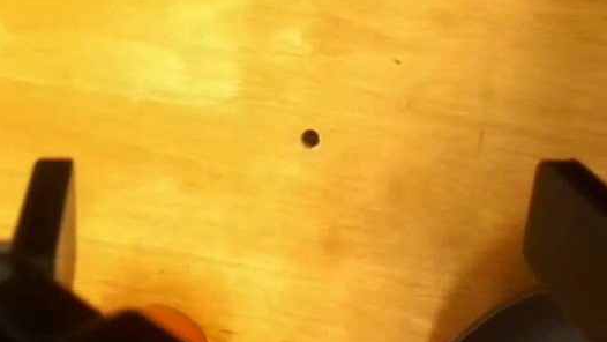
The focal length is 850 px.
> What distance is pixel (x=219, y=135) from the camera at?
Close to 0.445 m.
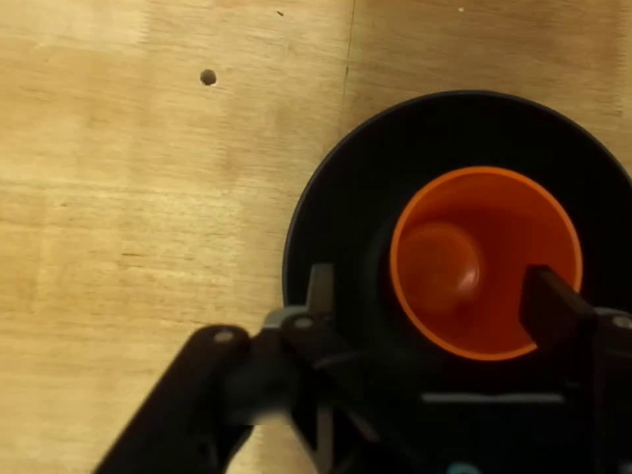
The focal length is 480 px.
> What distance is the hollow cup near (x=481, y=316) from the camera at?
Close to 0.247 m.
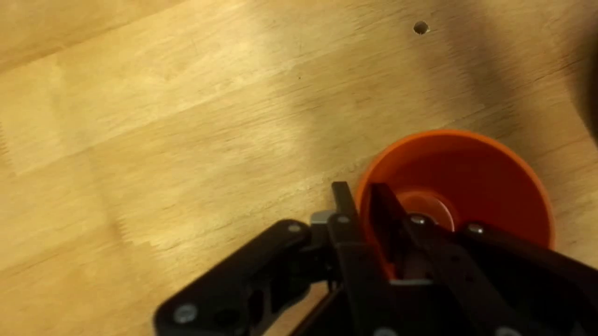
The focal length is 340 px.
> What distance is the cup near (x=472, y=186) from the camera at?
Close to 0.188 m.
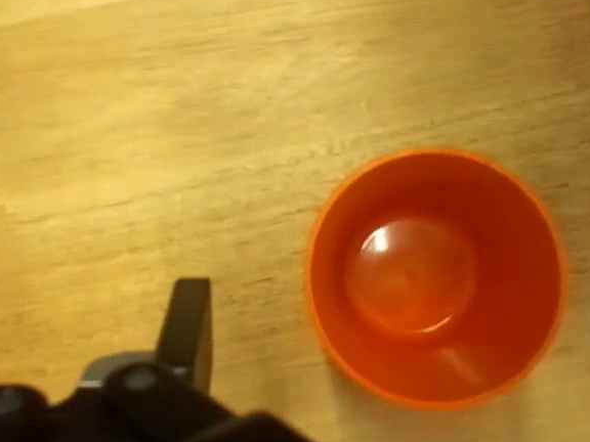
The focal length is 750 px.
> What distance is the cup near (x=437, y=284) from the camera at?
Close to 0.287 m.
